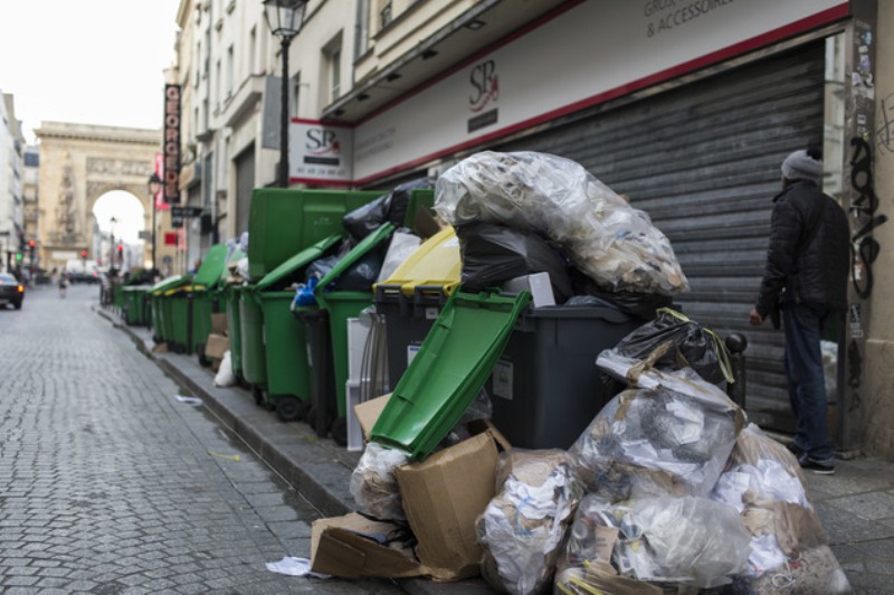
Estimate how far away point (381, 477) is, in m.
3.55
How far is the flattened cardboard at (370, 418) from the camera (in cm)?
423.6
